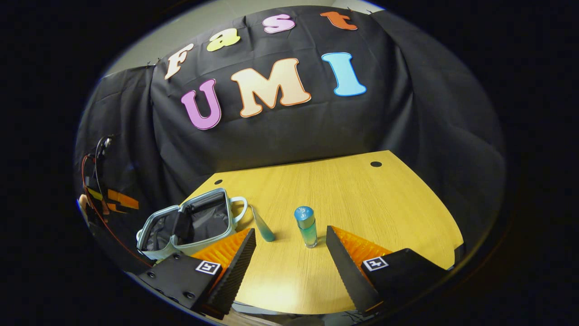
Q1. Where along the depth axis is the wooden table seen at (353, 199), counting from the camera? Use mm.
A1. ~438 mm

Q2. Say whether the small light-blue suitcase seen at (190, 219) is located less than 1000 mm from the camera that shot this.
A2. yes

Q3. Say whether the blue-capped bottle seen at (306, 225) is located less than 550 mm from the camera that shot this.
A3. yes

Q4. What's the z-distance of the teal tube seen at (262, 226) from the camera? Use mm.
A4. ~324 mm

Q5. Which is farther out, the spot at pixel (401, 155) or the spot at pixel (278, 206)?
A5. the spot at pixel (401, 155)

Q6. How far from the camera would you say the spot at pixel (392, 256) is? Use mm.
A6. ~63 mm

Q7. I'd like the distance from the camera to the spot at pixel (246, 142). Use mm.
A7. ~783 mm

